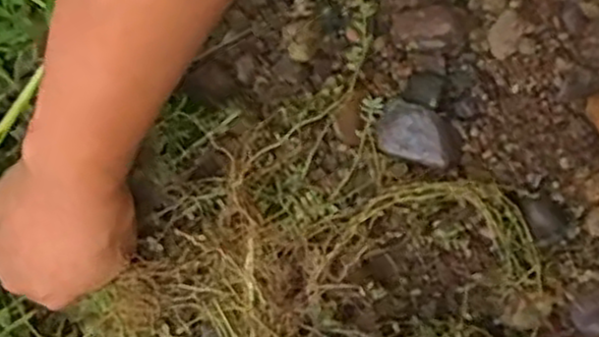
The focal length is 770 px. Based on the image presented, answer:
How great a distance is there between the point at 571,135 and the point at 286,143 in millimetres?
184

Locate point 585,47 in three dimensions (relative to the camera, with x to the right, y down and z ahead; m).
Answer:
(0.189, -0.080, 0.500)

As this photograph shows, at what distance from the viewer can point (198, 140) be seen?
477 millimetres

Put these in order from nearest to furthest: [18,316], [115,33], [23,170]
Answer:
[115,33]
[23,170]
[18,316]

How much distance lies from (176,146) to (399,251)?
154 millimetres

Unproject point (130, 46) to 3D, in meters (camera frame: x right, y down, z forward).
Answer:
(-0.071, -0.051, 0.323)

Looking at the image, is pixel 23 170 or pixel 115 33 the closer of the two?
pixel 115 33

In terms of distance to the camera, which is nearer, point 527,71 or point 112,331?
point 112,331

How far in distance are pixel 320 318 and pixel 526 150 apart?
0.176m

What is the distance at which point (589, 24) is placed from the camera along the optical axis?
499mm

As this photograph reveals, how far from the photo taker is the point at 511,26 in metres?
0.496

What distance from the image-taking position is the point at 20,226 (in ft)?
1.362

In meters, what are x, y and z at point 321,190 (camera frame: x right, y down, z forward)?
(0.014, 0.014, 0.481)

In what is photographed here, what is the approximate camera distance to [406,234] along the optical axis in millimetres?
481

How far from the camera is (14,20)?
469mm

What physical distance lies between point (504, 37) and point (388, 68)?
7.8 cm

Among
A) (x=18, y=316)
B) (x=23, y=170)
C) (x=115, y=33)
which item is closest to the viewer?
(x=115, y=33)

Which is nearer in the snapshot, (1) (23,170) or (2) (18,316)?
(1) (23,170)

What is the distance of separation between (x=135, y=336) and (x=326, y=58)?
0.211 meters

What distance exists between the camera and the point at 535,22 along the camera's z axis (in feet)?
1.647

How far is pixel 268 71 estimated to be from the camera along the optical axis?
1.664ft

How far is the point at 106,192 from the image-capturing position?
0.390 m

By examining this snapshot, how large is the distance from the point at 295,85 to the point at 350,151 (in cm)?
5.6
